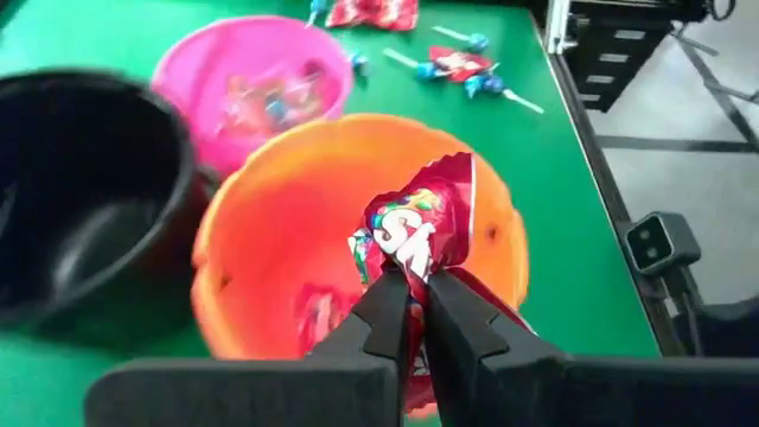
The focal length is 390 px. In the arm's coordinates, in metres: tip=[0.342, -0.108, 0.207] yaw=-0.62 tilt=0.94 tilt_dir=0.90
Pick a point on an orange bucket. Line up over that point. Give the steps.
Orange bucket: pixel (282, 215)
Where the gripper would land: (417, 284)
Gap right in the picture ≈ -0.072 m
Gap up in the picture ≈ 0.107 m
Picture right, in the arm's axes = (cos(yaw), sin(yaw)) = (cos(-0.62), sin(-0.62)) = (0.814, -0.581)
Picture up, in the arm's axes = (-sin(yaw), cos(yaw)) = (0.581, 0.814)
Move = gap right * picture right + gap up * picture up = -0.072 * (0.814, -0.581) + 0.107 * (0.581, 0.814) = (0.004, 0.129) m
New position = tip + move = (0.342, -0.108) + (0.004, 0.129) = (0.346, 0.021) m
Distance to move = sqrt(0.004^2 + 0.129^2) = 0.129 m
Lined up to begin with (within 0.02 m)? 0.129 >= 0.02, so no
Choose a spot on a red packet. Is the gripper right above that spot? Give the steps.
Red packet: pixel (465, 64)
Where the gripper would land: (417, 284)
Gap right in the picture ≈ 0.106 m
Gap up in the picture ≈ 0.384 m
Picture right, in the arm's axes = (cos(yaw), sin(yaw)) = (cos(-0.62), sin(-0.62)) = (0.814, -0.581)
Picture up, in the arm's axes = (-sin(yaw), cos(yaw)) = (0.581, 0.814)
Move = gap right * picture right + gap up * picture up = 0.106 * (0.814, -0.581) + 0.384 * (0.581, 0.814) = (0.309, 0.251) m
New position = tip + move = (0.342, -0.108) + (0.309, 0.251) = (0.651, 0.143) m
Distance to move = sqrt(0.309^2 + 0.251^2) = 0.398 m
Lined up (within 0.02 m)? 0.398 >= 0.02, so no
